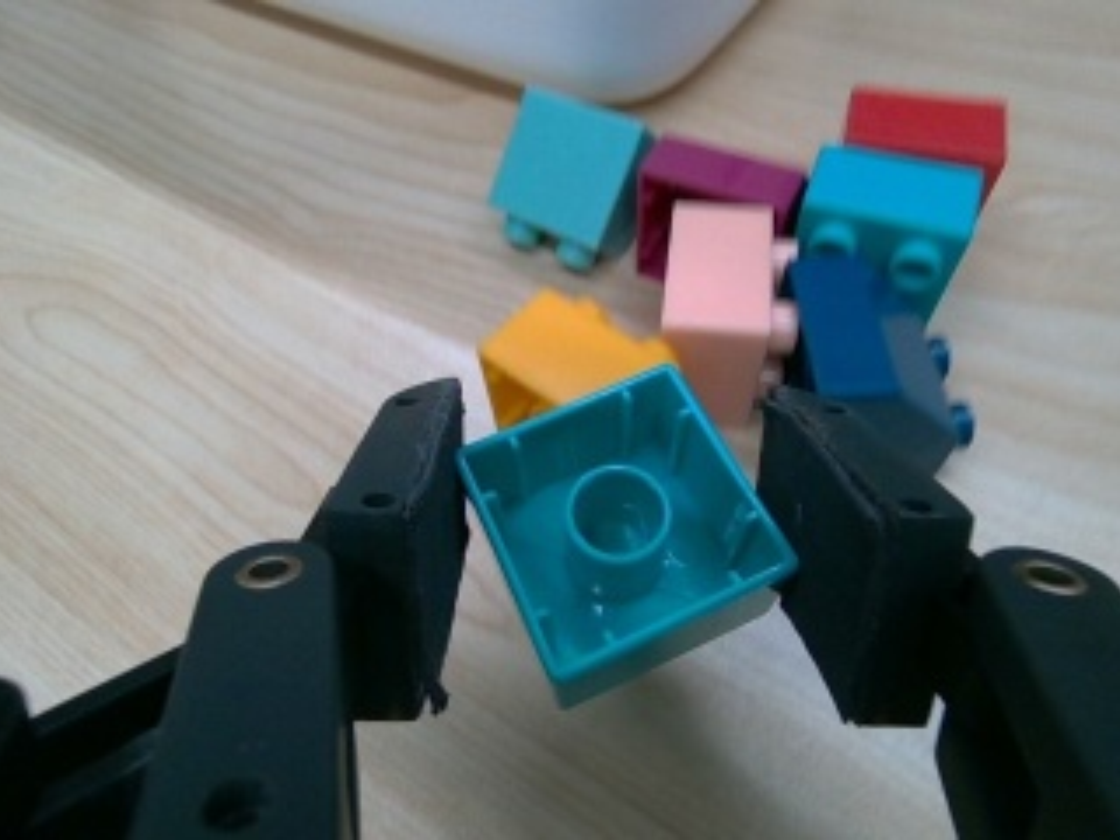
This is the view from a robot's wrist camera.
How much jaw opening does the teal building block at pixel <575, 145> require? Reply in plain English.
Probably around 3.3cm.
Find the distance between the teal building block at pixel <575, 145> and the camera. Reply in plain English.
Roughly 17.1cm.
